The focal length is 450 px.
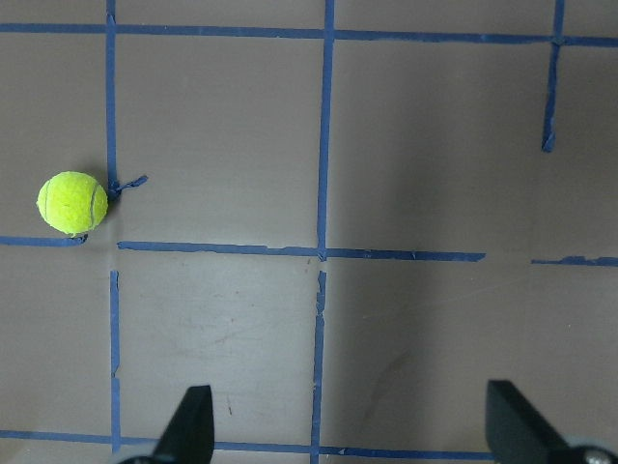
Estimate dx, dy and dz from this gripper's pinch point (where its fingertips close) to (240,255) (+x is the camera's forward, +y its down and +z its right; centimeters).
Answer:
(35.3, -3.0, -9.5)

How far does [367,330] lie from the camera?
519mm

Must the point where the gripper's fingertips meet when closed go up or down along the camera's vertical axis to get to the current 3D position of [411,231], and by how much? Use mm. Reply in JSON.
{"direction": "up", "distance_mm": 58}

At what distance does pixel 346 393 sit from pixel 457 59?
1.307 ft

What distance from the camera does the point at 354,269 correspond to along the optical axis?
512mm

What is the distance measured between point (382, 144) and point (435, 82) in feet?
0.29

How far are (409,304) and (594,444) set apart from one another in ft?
0.92

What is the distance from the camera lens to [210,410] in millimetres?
142

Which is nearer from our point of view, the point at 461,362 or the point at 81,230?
the point at 81,230

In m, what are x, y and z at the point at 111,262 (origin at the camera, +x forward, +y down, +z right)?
(0.517, 0.036, -0.234)

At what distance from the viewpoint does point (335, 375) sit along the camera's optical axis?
0.53 meters

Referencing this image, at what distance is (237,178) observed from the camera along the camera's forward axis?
504 millimetres

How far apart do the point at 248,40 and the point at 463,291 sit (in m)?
0.37

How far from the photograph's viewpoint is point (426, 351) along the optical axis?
0.52 metres

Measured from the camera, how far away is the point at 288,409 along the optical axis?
1.744 ft

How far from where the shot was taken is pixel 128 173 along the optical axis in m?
0.51

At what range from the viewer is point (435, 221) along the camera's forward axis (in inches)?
19.82

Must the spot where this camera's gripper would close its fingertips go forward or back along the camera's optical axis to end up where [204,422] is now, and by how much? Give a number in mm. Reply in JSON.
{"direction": "back", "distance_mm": 26}

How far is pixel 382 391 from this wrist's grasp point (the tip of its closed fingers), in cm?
39.5

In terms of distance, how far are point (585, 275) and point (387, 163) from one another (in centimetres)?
25.9

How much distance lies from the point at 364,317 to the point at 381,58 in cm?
29.0

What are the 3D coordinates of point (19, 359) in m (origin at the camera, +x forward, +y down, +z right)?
(0.532, 0.153, -0.351)

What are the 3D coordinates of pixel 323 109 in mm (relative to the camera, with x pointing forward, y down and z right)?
(493, -134, 12)

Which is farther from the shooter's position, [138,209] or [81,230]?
[138,209]
